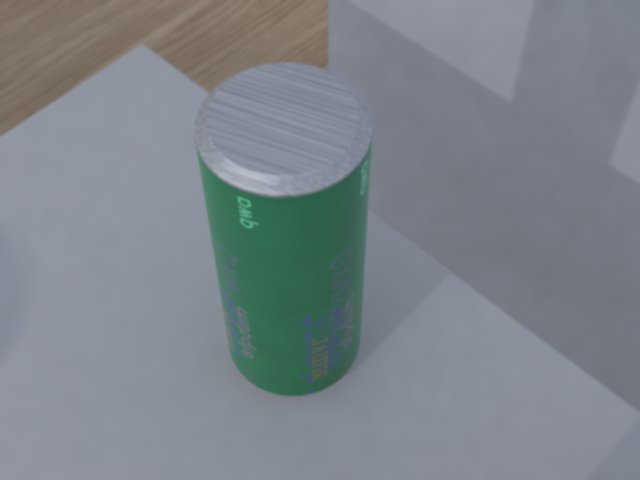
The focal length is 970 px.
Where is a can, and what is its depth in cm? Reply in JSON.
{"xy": [288, 221], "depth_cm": 28.2}
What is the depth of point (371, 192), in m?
0.73
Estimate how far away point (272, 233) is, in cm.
28.7
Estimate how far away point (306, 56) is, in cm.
172.1
